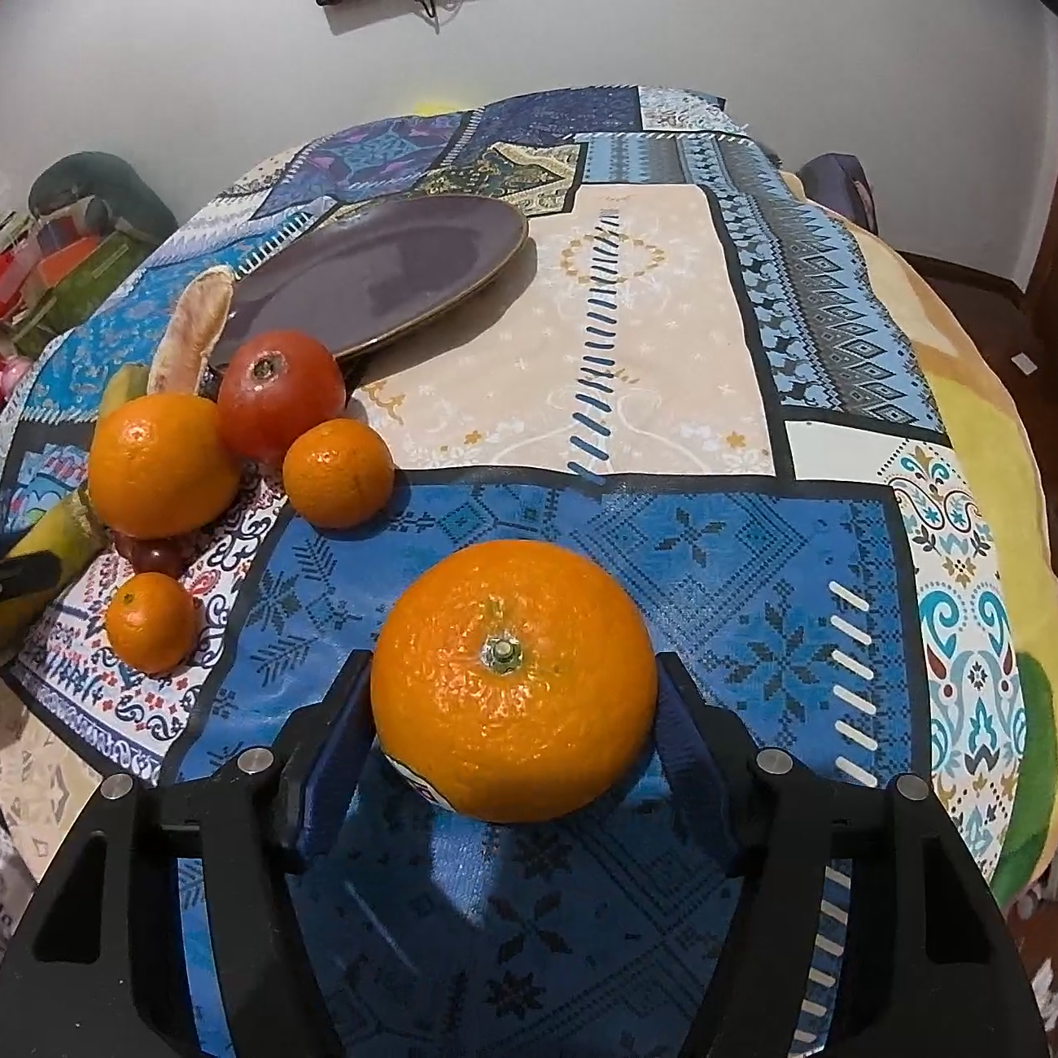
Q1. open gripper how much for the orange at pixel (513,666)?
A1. about 5.8 cm

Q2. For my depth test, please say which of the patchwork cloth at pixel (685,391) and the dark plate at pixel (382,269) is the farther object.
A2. the dark plate

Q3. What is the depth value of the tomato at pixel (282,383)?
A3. about 15.2 cm

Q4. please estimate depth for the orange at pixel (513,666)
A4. about 9.0 cm

